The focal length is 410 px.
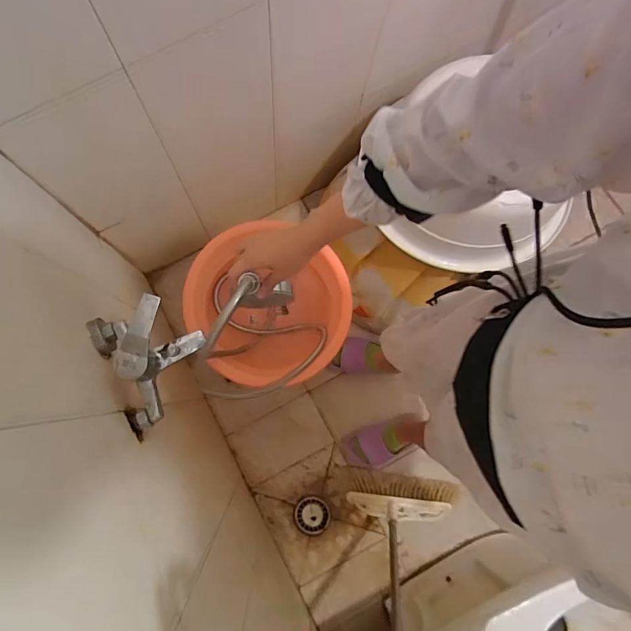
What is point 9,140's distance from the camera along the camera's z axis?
1.837 ft

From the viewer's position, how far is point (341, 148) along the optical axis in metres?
1.161

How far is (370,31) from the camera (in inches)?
32.54

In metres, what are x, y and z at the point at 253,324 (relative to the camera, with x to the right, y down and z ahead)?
(-0.151, 0.017, 0.936)

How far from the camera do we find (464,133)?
1.116ft

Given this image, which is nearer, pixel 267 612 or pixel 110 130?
pixel 110 130

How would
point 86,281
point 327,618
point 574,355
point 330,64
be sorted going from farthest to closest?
point 327,618
point 330,64
point 86,281
point 574,355

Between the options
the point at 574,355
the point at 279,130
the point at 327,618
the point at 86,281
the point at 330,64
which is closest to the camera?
the point at 574,355

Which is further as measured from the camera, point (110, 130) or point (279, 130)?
point (279, 130)

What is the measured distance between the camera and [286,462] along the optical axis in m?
1.204

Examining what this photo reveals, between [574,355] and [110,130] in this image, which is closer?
[574,355]

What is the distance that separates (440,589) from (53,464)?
1100 mm

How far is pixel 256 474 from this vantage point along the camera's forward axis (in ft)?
3.900

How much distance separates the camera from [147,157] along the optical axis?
807 millimetres

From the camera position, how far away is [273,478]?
3.921 ft

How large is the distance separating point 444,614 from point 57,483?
111.3cm

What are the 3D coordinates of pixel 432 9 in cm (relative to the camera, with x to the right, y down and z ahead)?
(23.2, -63.0, 85.3)

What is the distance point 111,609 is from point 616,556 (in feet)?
1.276

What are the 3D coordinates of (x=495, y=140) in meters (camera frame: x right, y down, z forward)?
(0.133, -0.135, 0.329)

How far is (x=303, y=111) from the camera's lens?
0.980 metres

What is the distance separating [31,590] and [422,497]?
1.075 meters

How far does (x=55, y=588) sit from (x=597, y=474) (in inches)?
16.55

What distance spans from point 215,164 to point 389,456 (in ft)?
2.993
